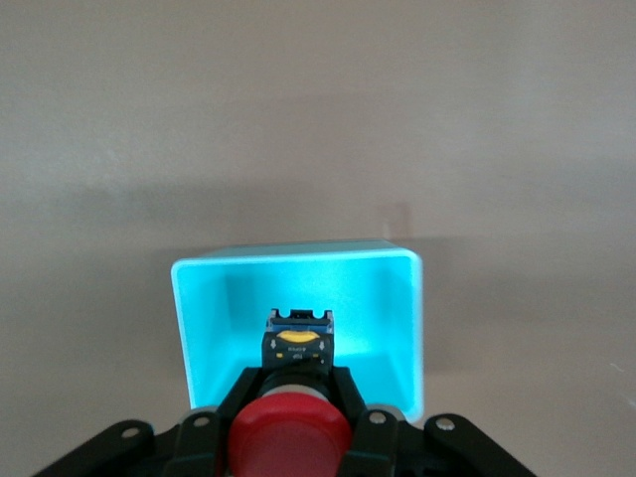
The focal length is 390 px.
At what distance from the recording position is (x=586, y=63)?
0.254 meters

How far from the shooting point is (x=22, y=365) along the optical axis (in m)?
0.315

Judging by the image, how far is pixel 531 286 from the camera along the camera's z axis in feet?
0.938

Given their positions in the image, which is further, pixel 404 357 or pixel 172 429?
pixel 404 357

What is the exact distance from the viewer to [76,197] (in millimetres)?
286

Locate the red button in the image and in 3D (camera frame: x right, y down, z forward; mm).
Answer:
[289, 437], at (-8, 51, 100)

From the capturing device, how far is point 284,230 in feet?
0.932

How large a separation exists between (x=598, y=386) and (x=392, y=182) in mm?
230

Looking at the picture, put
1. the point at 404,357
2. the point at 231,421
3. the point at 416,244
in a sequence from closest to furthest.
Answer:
1. the point at 231,421
2. the point at 404,357
3. the point at 416,244

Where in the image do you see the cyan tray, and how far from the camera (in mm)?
[297, 253], 227 mm

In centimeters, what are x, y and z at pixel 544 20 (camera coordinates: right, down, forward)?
(14.6, -14.6, 25.0)

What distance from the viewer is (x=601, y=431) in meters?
0.307

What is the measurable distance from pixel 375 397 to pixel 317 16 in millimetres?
257

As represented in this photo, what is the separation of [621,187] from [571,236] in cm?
4.6

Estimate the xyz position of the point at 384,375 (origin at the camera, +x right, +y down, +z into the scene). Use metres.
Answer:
(0.045, 0.095, 0.277)

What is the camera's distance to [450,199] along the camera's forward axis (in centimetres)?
27.5

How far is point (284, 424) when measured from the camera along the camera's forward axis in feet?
0.337

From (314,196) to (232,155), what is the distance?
0.215ft

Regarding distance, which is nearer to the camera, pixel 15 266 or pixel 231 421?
pixel 231 421
